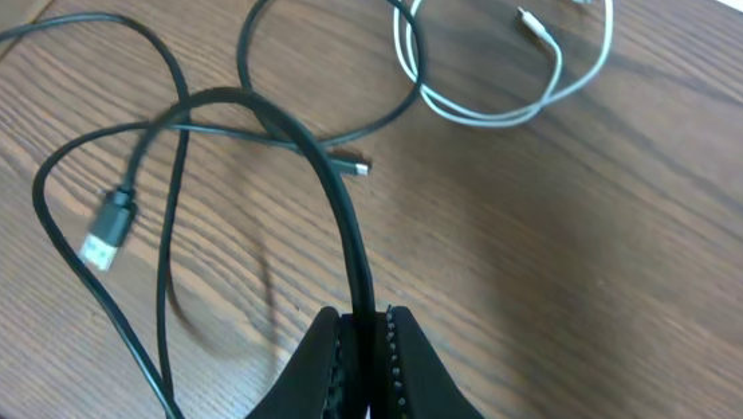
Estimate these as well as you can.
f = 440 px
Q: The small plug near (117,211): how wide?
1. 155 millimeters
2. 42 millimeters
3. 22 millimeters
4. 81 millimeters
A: 3
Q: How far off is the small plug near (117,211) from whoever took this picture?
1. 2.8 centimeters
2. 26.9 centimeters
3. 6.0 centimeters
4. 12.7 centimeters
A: 2
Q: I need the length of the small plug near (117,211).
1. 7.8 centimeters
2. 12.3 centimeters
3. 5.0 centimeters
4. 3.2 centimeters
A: 3
